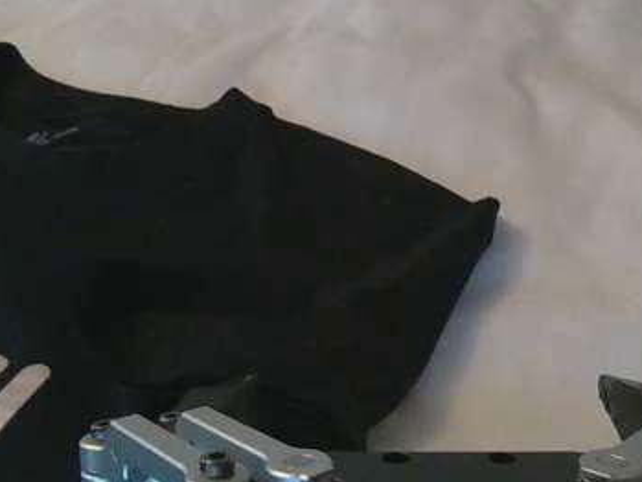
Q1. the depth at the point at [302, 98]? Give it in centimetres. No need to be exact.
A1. 44 centimetres.

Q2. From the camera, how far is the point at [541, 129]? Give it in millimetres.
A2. 400 millimetres.

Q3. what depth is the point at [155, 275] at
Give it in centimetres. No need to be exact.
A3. 32 centimetres.

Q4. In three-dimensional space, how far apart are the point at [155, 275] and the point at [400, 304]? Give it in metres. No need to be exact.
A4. 0.11 metres.

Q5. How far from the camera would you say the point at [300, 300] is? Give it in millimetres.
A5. 308 millimetres.

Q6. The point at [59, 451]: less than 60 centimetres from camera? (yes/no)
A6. Yes.

